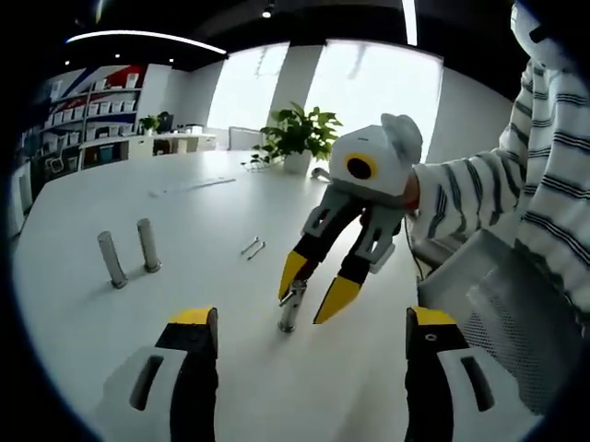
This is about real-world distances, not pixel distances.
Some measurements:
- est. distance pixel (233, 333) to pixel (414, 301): 26.1 centimetres
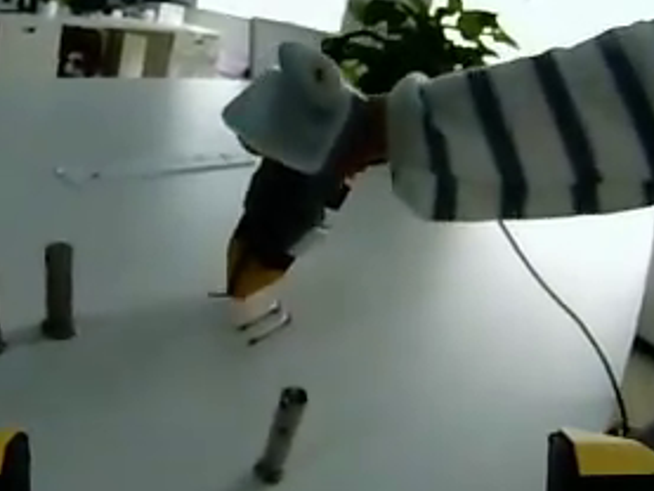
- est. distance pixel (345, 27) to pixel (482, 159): 307.3 centimetres
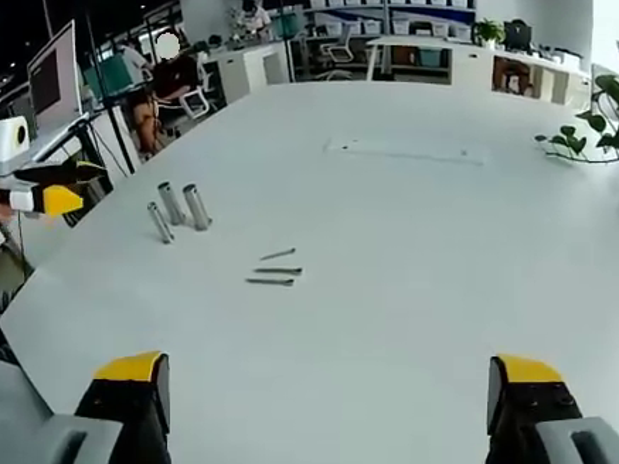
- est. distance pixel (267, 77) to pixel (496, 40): 276.1 centimetres
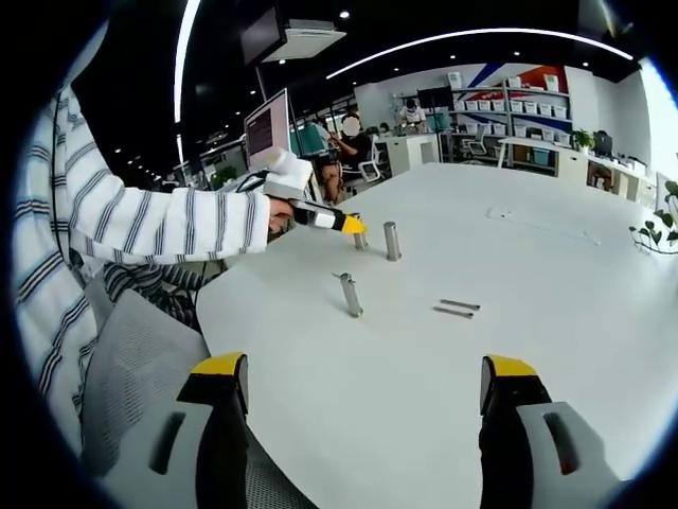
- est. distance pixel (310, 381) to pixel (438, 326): 15.7 centimetres
